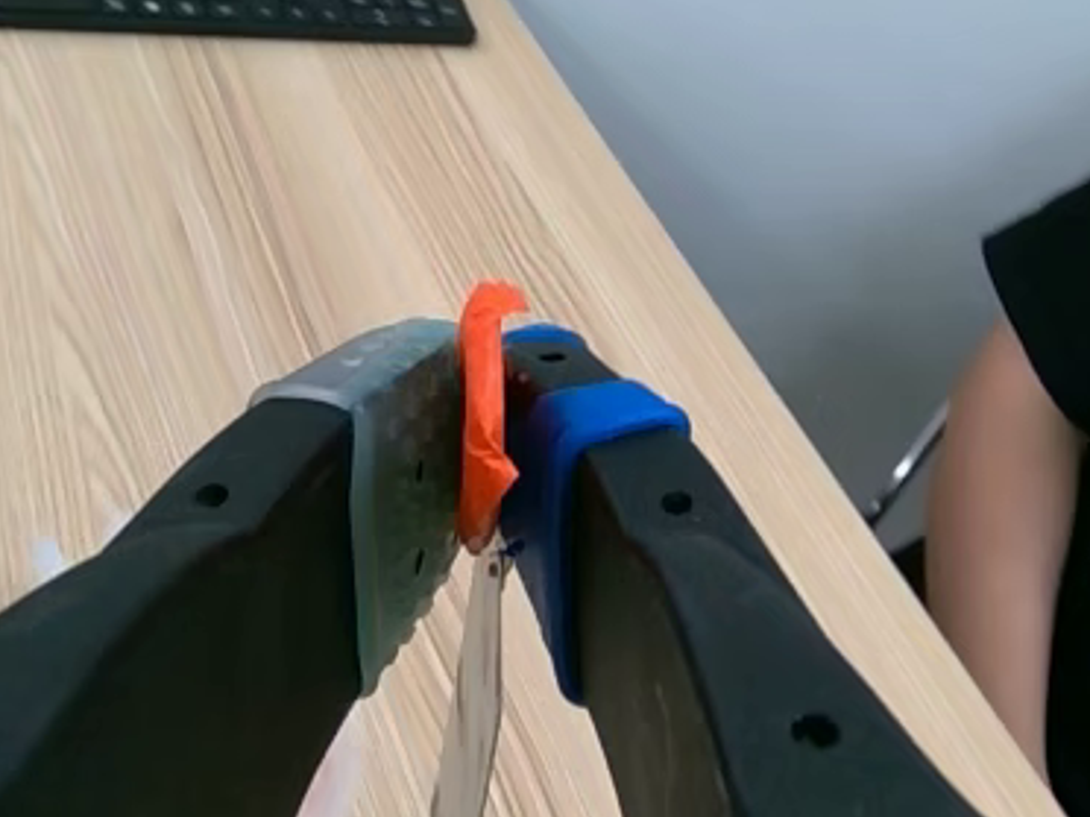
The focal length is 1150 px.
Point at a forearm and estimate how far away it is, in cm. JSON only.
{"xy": [1003, 487], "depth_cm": 66.2}
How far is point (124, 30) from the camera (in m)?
0.623
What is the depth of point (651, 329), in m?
0.593
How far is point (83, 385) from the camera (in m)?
0.460
